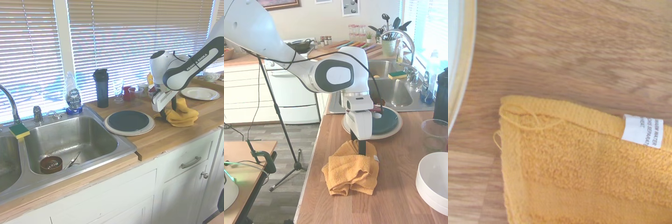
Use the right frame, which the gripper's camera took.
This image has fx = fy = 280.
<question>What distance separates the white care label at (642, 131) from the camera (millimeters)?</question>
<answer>153 mm</answer>
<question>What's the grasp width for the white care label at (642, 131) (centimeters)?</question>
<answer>1.5 cm</answer>
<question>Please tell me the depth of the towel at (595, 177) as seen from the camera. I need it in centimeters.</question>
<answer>15.0 cm</answer>
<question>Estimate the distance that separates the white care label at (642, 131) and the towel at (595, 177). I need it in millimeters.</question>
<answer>36 mm</answer>
